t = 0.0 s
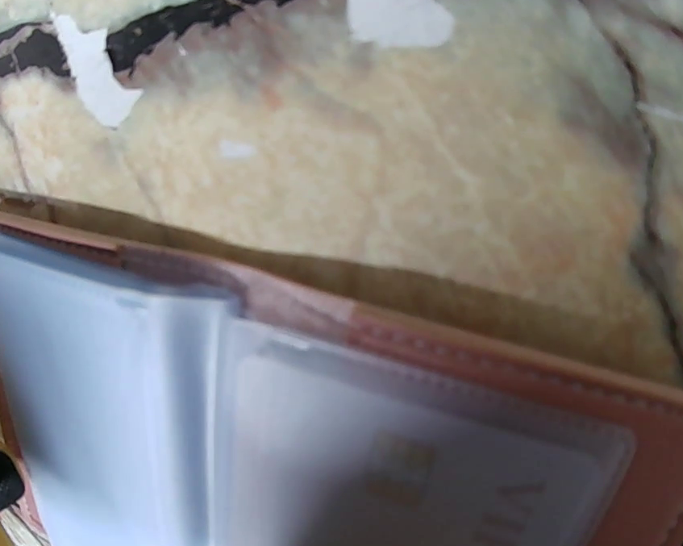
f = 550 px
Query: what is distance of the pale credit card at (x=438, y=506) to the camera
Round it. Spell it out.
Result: Seven centimetres.
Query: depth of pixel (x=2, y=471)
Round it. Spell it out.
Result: Eleven centimetres.
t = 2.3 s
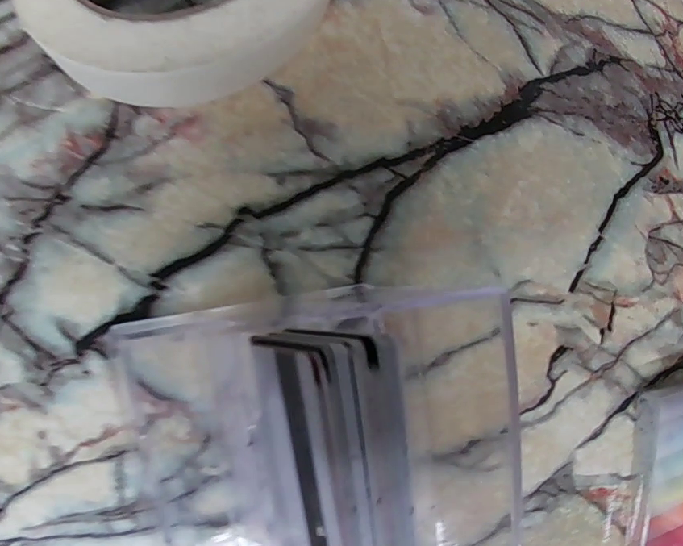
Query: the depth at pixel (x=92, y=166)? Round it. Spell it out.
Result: Eighteen centimetres.
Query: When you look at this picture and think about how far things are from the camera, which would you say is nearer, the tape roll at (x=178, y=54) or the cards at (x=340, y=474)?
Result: The cards.
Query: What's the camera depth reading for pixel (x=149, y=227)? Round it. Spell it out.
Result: Eighteen centimetres.
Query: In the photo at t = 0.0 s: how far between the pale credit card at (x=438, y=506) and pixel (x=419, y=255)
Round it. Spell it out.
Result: Four centimetres.
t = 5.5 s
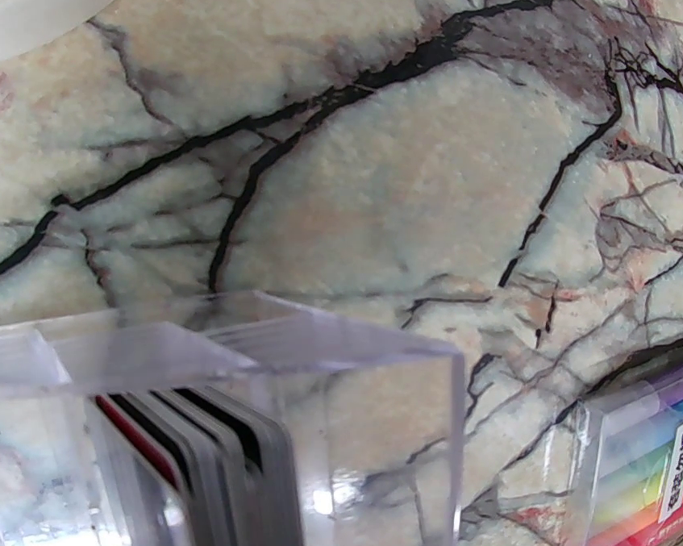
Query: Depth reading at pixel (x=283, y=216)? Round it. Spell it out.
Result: Fourteen centimetres.
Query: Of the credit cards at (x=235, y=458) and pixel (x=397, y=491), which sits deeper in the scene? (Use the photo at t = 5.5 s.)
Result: Pixel (x=397, y=491).
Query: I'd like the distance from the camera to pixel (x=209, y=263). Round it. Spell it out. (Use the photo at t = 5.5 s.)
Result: Fourteen centimetres.
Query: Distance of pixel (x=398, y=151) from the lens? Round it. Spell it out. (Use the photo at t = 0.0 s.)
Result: Seven centimetres.
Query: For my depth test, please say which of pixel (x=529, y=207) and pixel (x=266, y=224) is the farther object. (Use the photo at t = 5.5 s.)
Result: Pixel (x=529, y=207).
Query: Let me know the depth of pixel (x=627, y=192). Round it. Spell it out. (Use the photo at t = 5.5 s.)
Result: Eighteen centimetres.
